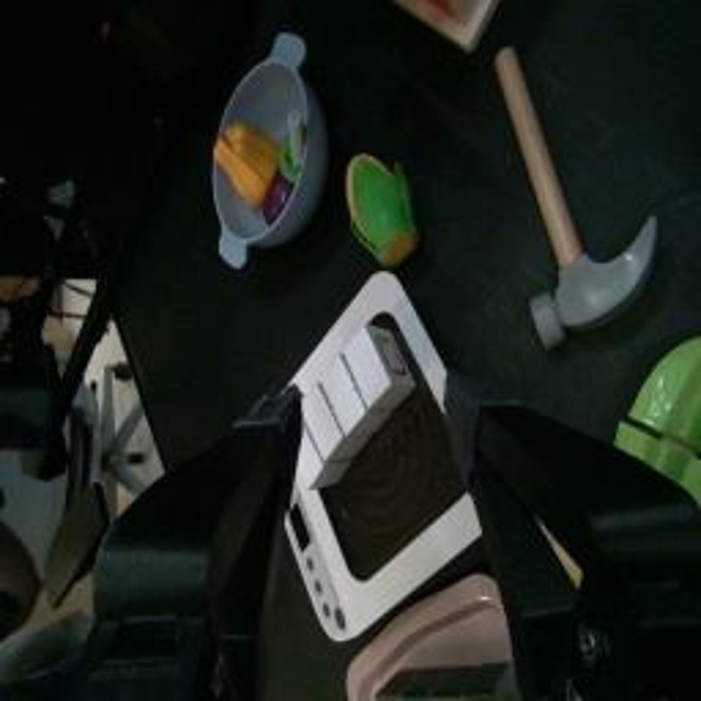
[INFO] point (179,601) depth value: 7.0 centimetres.
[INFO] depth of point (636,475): 8.0 centimetres.
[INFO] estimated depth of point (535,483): 9.0 centimetres.
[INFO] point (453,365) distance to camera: 31.7 centimetres.
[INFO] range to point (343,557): 32.3 centimetres.
